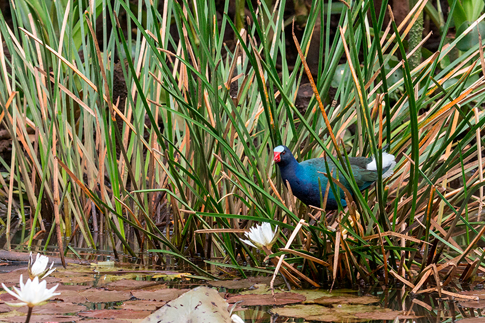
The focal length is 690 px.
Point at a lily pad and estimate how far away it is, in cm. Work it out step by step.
Pixel: (337, 313)
Opposite edges: (270, 310), (401, 314)
Span in the image = sqrt((401 - 270)^2 + (314 - 310)^2) = 131 px
Real span ≈ 29.5 cm
Depth = focal length * real span / span in the image = 690 * 29.5 / 131 = 155.4 cm
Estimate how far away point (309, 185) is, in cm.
197.1
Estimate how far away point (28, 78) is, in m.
2.428
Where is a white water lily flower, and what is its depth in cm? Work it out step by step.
Pixel: (261, 236)
Opposite edges: (240, 240), (277, 232)
Span in the image = sqrt((277 - 240)^2 + (240 - 232)^2) = 38 px
Real span ≈ 8.8 cm
Depth = focal length * real span / span in the image = 690 * 8.8 / 38 = 159.8 cm
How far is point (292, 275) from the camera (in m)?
1.766
